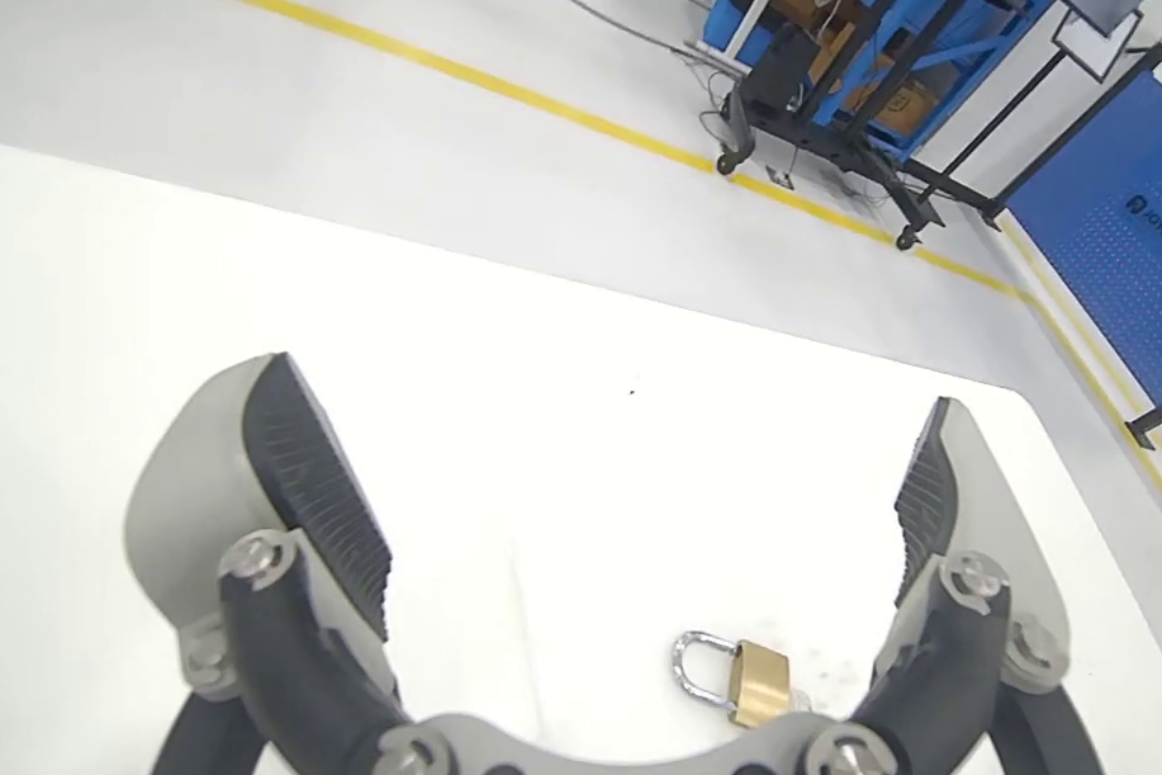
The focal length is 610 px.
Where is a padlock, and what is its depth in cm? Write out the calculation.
Pixel: (760, 694)
Endpoints: (731, 720), (748, 641)
Span in the image = sqrt((748 - 731)^2 + (720 - 641)^2) = 81 px
Real span ≈ 4.3 cm
Distance = focal length * real span / span in the image = 610 * 4.3 / 81 = 32.4 cm
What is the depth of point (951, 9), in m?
2.184
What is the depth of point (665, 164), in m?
2.161
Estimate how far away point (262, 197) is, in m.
1.288
